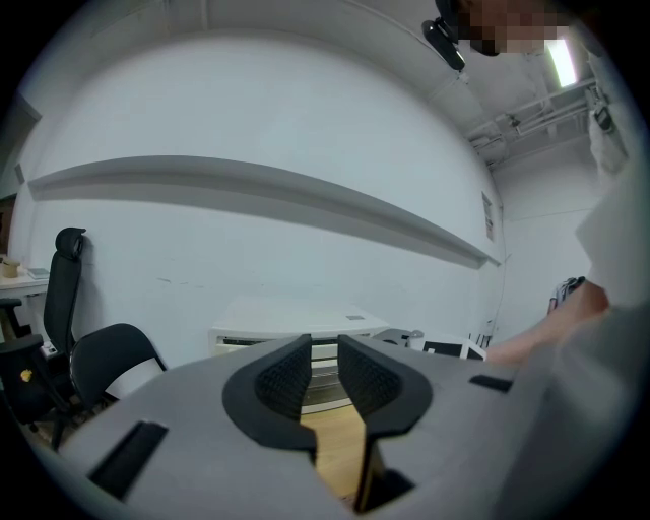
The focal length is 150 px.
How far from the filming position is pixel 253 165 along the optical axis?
0.52 metres

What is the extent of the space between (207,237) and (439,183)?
1.49 metres

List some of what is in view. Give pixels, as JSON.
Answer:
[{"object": "table", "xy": [336, 446]}]

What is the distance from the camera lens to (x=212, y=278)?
1.936 ft

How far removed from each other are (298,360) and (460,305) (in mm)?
1885

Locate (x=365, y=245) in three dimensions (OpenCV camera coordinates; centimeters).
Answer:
(23.2, -7.8, 85.2)

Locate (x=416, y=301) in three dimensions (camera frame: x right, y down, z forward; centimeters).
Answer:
(66.9, 30.6, 99.0)

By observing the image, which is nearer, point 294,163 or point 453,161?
point 294,163

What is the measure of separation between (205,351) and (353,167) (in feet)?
3.71

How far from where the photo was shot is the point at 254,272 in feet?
2.14

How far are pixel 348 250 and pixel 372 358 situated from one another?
2.502 feet

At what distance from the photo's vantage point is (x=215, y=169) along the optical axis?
53.4 centimetres

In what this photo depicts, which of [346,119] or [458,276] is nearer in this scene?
[346,119]

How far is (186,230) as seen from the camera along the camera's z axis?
1.809 ft

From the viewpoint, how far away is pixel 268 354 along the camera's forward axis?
8.0 centimetres

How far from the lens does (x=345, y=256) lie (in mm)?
807

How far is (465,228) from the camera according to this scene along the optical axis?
1025 millimetres

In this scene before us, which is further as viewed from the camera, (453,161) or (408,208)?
(453,161)
